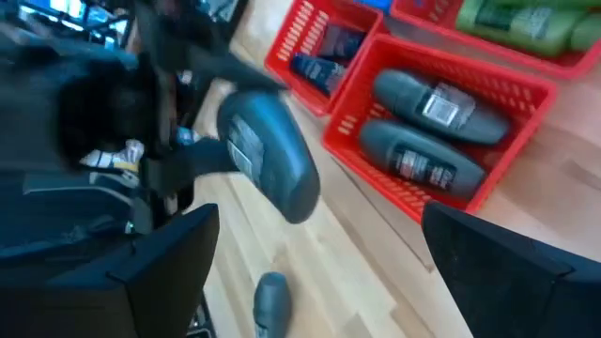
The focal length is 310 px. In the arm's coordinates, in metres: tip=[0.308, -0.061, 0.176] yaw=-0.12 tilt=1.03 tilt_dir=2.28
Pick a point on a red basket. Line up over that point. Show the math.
Red basket: pixel (522, 94)
Going straight down, the gripper lands at: (506, 234)
Error right in the picture ≈ 0.034 m
Error up in the picture ≈ 0.086 m
Picture right, in the arm's axes = (cos(yaw), sin(yaw)) = (cos(-0.12), sin(-0.12)) = (0.993, -0.120)
Picture up, in the arm's axes = (-sin(yaw), cos(yaw)) = (0.120, 0.993)
Move = error right · picture right + error up · picture up = 0.034 · (0.993, -0.120) + 0.086 · (0.120, 0.993) = (0.044, 0.081) m
New position = tip + move = (0.308, -0.061) + (0.044, 0.081) = (0.352, 0.020) m
Length of the move = √(0.044² + 0.081²) = 0.092 m
Lined up before moving (within 0.02 m)? 0.092 ≥ 0.02, so no
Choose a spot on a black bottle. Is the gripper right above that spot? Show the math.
Black bottle: pixel (424, 101)
Going straight down, the gripper lands at: (506, 234)
Error right in the picture ≈ -0.029 m
Error up in the picture ≈ 0.103 m
Picture right, in the arm's axes = (cos(yaw), sin(yaw)) = (cos(-0.12), sin(-0.12)) = (0.993, -0.120)
Picture up, in the arm's axes = (-sin(yaw), cos(yaw)) = (0.120, 0.993)
Move = error right · picture right + error up · picture up = -0.029 · (0.993, -0.120) + 0.103 · (0.120, 0.993) = (-0.016, 0.106) m
New position = tip + move = (0.308, -0.061) + (-0.016, 0.106) = (0.292, 0.045) m
Length of the move = √((-0.016)² + 0.106²) = 0.107 m
Lined up (within 0.02 m)? 0.107 ≥ 0.02, so no
